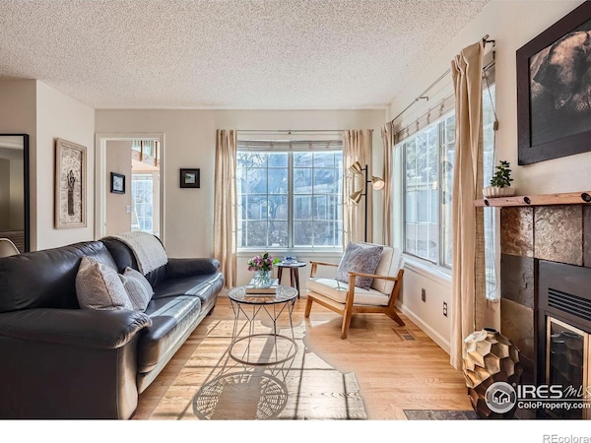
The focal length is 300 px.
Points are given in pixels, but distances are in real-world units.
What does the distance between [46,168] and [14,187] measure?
1.19 ft

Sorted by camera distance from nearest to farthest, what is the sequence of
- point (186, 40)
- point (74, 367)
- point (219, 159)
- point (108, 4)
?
point (74, 367), point (108, 4), point (186, 40), point (219, 159)

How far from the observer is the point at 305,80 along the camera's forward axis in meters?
3.22

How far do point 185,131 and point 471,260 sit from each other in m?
3.69

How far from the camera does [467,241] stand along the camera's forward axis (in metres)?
2.03

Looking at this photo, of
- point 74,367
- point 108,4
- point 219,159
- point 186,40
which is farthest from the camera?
point 219,159

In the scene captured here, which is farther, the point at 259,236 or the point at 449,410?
the point at 259,236

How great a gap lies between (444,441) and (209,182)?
3807 millimetres

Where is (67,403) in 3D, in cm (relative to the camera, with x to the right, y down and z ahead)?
(-118, 94, 153)

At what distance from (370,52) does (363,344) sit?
8.50ft

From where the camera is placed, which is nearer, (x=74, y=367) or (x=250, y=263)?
(x=74, y=367)

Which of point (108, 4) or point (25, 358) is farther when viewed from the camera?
point (108, 4)

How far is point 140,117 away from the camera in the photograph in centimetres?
408

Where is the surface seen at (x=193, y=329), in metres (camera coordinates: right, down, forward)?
(-0.90, 0.95, 2.63)

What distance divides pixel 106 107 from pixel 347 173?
11.2 feet

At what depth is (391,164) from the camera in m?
3.71

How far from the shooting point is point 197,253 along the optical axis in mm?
4094

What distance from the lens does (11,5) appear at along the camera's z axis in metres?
2.07

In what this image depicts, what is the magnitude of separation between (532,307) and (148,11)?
123 inches

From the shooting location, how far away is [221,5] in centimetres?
208

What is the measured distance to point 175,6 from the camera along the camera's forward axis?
2083 mm

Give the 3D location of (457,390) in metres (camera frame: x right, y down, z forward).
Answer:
(1.05, 1.10, 1.96)

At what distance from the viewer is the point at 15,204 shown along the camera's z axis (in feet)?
10.6
